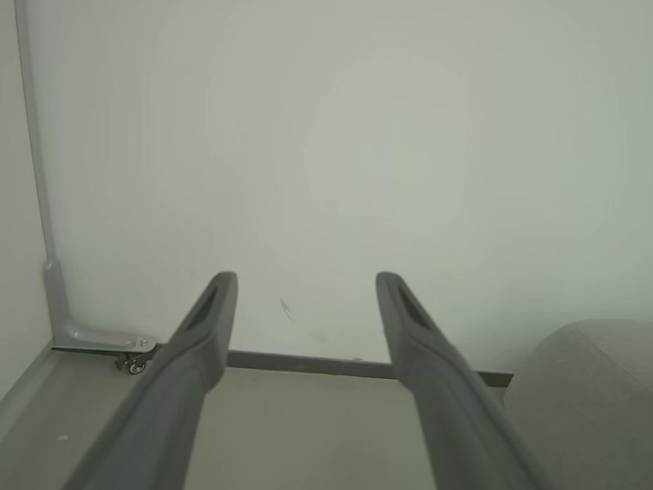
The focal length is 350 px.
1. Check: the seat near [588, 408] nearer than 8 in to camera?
no
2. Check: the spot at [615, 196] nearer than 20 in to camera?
no
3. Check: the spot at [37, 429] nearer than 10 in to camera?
no
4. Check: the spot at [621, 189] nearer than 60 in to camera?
yes
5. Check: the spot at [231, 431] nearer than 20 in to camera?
no
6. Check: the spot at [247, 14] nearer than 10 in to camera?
no
